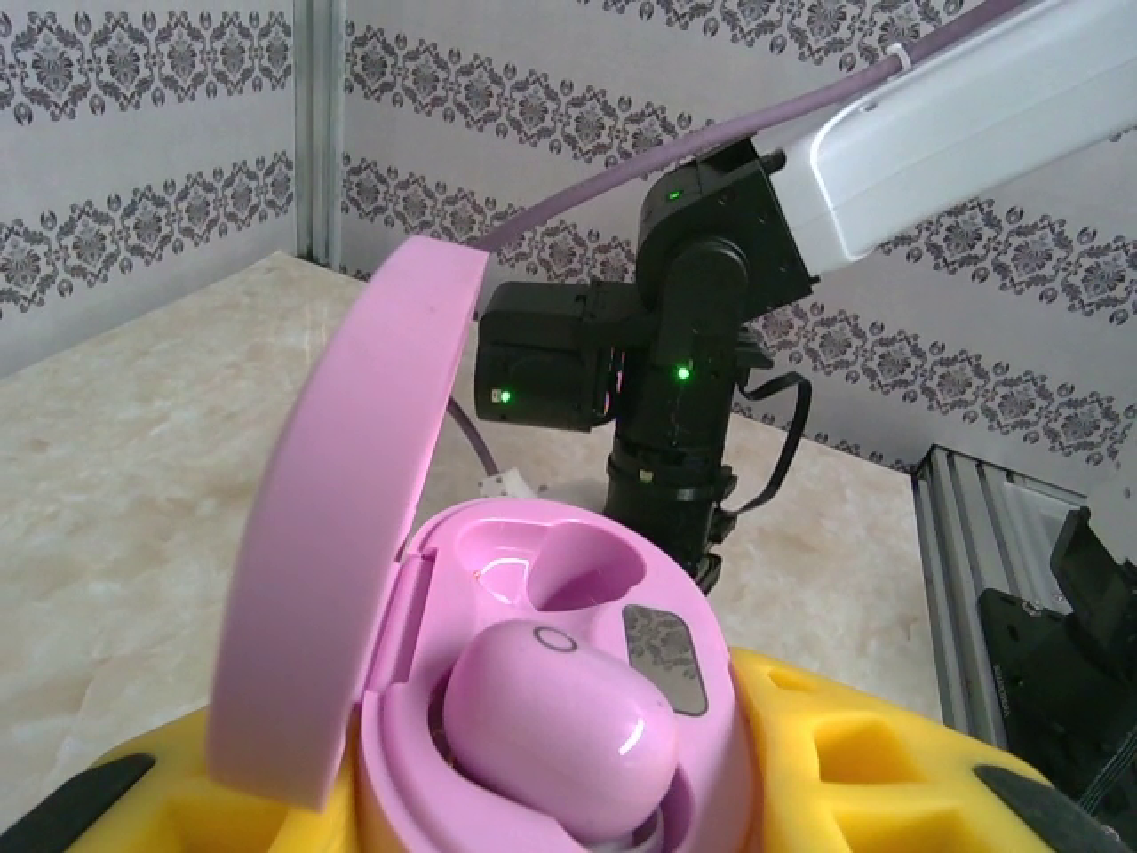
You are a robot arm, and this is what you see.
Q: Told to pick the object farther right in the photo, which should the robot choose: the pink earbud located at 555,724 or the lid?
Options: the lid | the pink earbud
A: the pink earbud
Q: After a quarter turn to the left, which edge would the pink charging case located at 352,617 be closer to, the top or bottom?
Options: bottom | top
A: bottom
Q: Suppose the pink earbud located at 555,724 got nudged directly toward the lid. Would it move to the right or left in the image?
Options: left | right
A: left
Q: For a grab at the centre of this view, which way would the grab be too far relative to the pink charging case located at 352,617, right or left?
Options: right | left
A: right
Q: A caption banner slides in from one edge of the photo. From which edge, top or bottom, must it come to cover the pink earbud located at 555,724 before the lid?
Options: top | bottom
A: bottom
